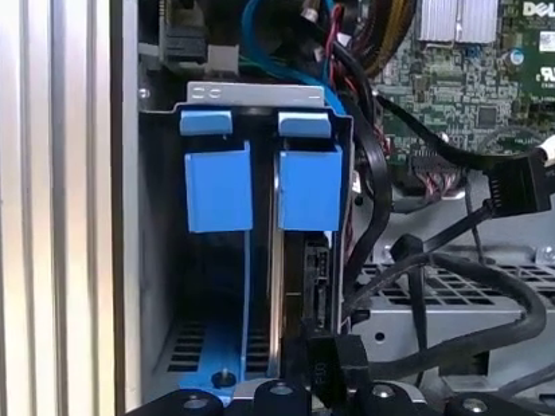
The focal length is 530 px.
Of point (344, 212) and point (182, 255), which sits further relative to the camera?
point (182, 255)

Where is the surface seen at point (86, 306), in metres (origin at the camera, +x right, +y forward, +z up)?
(-0.118, 0.330, -0.061)

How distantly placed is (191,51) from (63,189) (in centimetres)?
17.7

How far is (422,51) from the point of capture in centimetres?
30.1

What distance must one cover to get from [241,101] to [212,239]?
0.160 metres

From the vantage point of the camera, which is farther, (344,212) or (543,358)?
(543,358)

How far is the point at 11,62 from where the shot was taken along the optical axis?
308 mm

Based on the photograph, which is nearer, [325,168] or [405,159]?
[325,168]

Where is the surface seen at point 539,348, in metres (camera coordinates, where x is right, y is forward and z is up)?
(0.123, 0.249, -0.066)

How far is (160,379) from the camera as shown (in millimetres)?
218

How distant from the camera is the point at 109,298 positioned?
0.330 m

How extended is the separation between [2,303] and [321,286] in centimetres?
23.6

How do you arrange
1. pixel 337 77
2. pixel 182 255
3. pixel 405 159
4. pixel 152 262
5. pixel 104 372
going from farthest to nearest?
pixel 104 372 > pixel 405 159 > pixel 182 255 > pixel 337 77 > pixel 152 262

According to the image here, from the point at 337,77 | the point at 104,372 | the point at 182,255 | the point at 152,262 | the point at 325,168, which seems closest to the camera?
the point at 325,168

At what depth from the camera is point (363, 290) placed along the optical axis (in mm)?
251

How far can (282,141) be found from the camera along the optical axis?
174mm

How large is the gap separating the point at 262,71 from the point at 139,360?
131 millimetres

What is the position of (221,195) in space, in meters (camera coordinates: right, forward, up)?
(-0.018, 0.172, 0.004)

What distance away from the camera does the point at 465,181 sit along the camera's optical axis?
31.6 cm

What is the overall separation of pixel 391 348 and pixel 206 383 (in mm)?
87

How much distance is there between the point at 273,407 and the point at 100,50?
26.4 centimetres

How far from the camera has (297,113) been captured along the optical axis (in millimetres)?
171

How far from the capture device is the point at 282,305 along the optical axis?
0.611 feet
